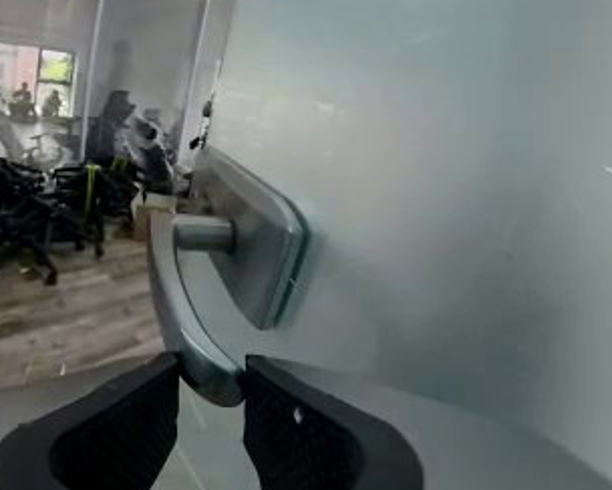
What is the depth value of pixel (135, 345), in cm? about 115.2 centimetres
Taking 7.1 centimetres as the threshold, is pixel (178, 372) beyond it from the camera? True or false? true
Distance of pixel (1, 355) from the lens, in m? about 0.775 metres
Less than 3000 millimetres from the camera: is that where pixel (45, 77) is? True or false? true
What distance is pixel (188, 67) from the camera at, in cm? about 264.5 centimetres
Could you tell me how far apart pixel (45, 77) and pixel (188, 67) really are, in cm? about 146.4 centimetres
